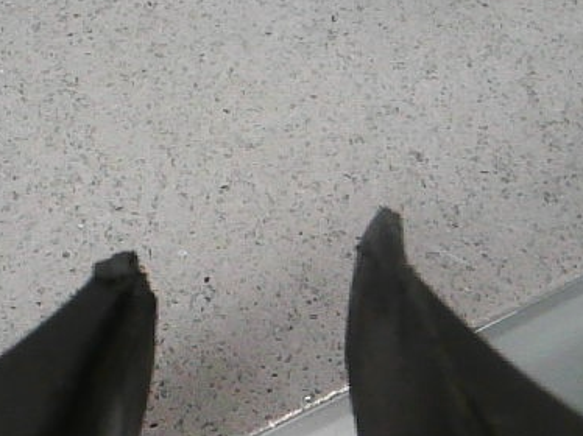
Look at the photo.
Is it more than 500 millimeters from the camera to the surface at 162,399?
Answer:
No.
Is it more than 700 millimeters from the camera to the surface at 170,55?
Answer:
No.
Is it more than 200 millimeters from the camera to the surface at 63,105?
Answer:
Yes.
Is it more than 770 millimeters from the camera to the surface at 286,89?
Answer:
No.
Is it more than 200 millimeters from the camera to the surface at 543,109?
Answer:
Yes.
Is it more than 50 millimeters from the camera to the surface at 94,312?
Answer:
Yes.
